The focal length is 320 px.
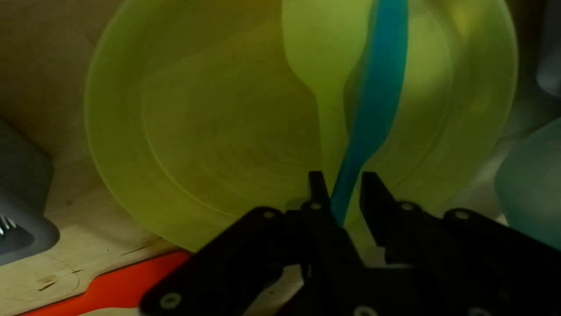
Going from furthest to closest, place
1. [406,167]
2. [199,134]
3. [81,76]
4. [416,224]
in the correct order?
[406,167] → [199,134] → [81,76] → [416,224]

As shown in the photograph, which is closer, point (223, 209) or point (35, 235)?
point (35, 235)

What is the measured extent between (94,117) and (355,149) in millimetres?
117

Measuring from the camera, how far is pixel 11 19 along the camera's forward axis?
0.379 feet

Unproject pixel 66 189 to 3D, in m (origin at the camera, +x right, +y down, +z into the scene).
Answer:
(-0.116, 0.016, 0.173)

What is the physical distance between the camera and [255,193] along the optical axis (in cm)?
18.9

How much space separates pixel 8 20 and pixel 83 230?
0.12 meters

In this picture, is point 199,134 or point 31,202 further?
point 199,134

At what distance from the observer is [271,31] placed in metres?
0.13

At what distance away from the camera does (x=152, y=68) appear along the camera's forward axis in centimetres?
13.4

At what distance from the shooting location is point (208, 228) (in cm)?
19.0

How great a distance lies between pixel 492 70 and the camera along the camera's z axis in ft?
0.43

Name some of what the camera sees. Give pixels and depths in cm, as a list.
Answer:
- pale yellow utensil (324, 48): 13.3 cm
- blue utensil (381, 88): 14.3 cm
- translucent yellow dish (210, 145): 16.4 cm

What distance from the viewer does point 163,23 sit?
0.401ft

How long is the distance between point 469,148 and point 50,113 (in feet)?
0.65

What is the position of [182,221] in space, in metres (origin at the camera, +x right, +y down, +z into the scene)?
(-0.056, 0.035, 0.182)

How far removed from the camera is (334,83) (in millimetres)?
143
